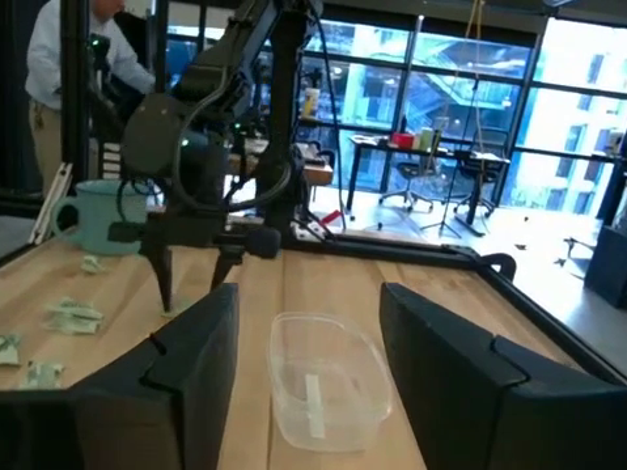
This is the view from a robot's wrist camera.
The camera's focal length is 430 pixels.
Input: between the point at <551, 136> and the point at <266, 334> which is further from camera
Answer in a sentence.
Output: For the point at <551, 136> versus the point at <266, 334>, the deeper object is the point at <551, 136>.
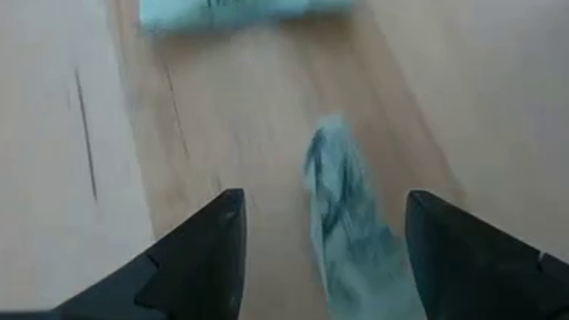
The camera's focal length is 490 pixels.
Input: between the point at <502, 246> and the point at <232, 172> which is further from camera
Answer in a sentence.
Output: For the point at <502, 246> versus the point at <232, 172>, the deeper object is the point at <232, 172>.
